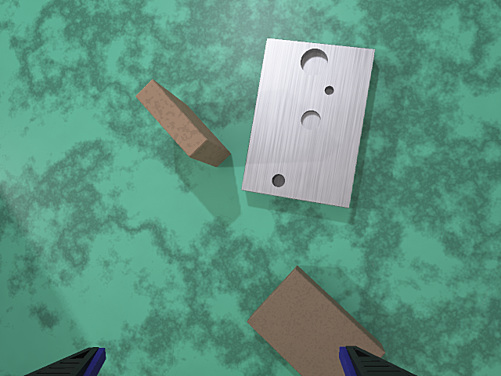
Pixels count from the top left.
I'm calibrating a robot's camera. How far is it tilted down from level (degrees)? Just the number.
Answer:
80
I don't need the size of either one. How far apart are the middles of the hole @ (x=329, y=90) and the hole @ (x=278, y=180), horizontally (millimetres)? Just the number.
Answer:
93
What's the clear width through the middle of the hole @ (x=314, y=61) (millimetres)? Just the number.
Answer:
25
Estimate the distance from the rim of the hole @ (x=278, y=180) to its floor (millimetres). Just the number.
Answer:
17
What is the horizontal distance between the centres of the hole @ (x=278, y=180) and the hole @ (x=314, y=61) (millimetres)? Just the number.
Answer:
112
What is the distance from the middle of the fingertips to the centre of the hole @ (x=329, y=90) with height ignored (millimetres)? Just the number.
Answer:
168
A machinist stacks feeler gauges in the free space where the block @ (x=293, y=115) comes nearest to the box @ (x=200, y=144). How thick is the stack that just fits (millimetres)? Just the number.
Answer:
20
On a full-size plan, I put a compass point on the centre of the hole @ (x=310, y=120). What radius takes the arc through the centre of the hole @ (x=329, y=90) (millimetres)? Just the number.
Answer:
31
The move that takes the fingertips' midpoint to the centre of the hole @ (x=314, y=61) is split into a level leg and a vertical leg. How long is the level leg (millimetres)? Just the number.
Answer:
191
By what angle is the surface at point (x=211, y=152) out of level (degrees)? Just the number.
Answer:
90
